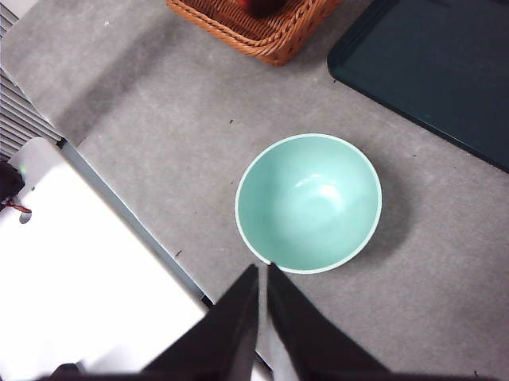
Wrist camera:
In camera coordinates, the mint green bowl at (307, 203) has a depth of 0.349 m.
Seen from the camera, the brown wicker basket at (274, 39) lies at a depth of 0.352 m.
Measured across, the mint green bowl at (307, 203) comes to 0.128 m.
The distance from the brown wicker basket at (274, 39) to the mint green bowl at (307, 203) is 0.164 m.
